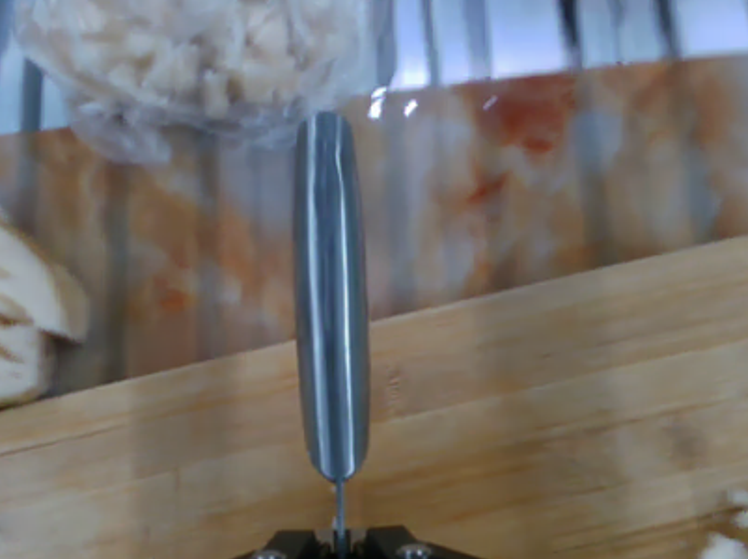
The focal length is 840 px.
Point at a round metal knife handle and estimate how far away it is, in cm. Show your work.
Position in the image: (331, 254)
Opposite edges: (297, 299), (364, 297)
Size in the image = √((364 − 297)² + (299 − 297)²) = 67 px
Physical size ≈ 1.3 cm
Depth = focal length × physical size / size in the image = 840 × 1.3 / 67 = 16.3 cm
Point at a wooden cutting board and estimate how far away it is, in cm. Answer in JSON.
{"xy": [599, 394], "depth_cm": 30.5}
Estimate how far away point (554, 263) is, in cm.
33.9
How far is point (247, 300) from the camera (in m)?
0.348
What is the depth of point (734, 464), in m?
0.294
